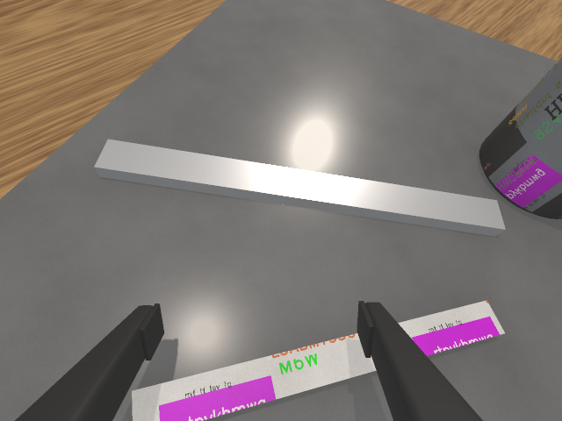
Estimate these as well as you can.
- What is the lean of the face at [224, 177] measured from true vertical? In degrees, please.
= 90
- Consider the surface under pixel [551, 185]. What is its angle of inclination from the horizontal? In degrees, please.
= 90
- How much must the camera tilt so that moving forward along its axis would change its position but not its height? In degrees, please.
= 58
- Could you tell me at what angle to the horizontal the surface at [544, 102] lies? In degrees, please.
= 90
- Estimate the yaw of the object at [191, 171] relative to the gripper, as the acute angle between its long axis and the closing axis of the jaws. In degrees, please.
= 6
